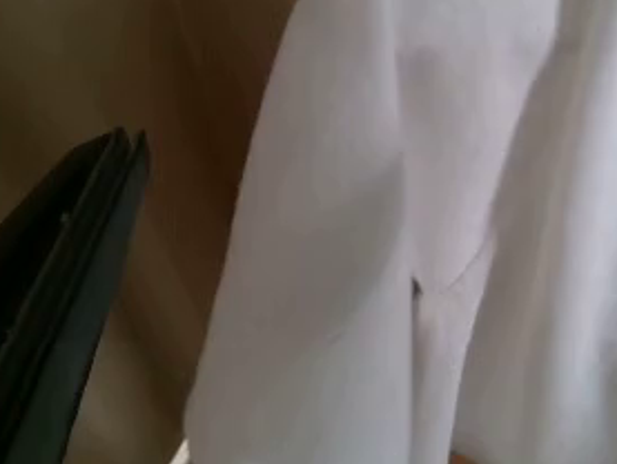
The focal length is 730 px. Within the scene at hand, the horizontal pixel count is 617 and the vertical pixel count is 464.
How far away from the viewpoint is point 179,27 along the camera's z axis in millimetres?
698

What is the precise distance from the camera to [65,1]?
62.0 cm

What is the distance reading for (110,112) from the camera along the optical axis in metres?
0.720

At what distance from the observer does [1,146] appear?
2.274 feet

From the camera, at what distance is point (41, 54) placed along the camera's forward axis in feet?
2.116

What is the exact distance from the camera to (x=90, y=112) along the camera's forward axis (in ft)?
2.364

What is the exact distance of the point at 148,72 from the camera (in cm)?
71.9

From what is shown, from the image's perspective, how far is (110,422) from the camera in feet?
3.629

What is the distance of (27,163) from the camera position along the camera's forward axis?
2.374 feet
